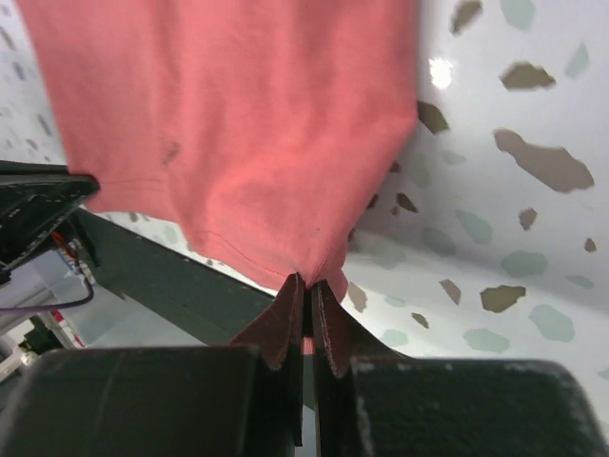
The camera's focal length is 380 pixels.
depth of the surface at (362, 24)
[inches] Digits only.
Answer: 4.7
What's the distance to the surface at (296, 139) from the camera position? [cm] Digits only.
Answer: 16.0
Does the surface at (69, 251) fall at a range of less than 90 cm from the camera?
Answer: yes
